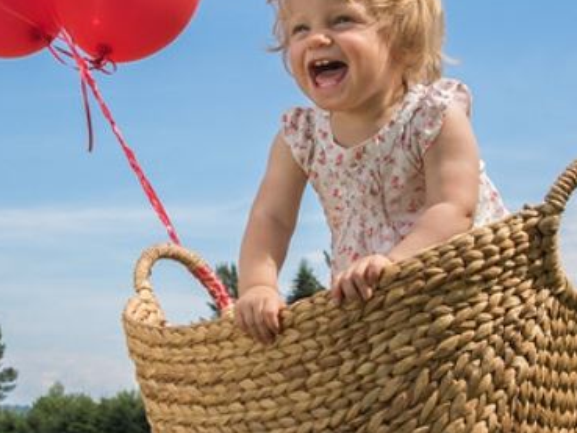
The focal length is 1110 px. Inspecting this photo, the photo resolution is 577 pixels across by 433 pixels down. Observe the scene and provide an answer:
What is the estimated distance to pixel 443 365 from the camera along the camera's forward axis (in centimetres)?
243

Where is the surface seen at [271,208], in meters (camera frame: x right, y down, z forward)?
(-0.05, -0.02, 3.24)

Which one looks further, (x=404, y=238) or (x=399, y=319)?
(x=404, y=238)

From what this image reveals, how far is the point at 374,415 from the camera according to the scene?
247cm

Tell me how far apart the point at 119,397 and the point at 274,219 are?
160ft

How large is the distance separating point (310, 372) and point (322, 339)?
0.09 m

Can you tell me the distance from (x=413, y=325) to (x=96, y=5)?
3.15m

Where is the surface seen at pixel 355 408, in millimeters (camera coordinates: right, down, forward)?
(148, 424, 2486)

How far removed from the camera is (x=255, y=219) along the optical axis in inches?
127

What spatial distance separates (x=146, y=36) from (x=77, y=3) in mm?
362

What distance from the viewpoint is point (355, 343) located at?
2.48m

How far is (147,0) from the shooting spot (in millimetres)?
5141

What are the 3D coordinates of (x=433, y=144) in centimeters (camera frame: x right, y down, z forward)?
(38, -19, 291)

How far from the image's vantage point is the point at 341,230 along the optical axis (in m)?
3.22

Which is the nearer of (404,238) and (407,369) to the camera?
(407,369)

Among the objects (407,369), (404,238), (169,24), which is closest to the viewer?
(407,369)

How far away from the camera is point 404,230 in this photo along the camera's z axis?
307cm

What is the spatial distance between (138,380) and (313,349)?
2.57 feet

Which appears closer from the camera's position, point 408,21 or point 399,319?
point 399,319

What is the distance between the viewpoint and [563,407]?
2757mm

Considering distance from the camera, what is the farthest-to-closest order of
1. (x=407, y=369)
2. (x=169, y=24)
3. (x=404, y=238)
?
(x=169, y=24) → (x=404, y=238) → (x=407, y=369)

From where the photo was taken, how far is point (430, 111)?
2.94 m

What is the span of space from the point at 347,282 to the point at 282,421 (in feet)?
1.30
